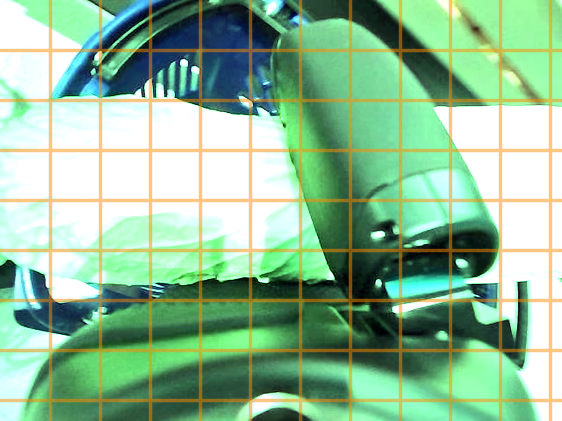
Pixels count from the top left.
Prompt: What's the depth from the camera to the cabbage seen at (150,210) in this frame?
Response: 9.4 cm.

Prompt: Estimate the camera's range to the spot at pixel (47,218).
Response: 9.3 cm.

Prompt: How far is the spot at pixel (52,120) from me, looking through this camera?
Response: 10.5 cm.

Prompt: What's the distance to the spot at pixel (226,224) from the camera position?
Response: 9.6 cm.

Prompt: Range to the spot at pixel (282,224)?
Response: 9.6 cm.

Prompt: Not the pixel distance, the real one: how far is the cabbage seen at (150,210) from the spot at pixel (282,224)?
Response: 4.7 cm.

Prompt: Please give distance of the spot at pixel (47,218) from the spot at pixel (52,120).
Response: 4.1 cm.

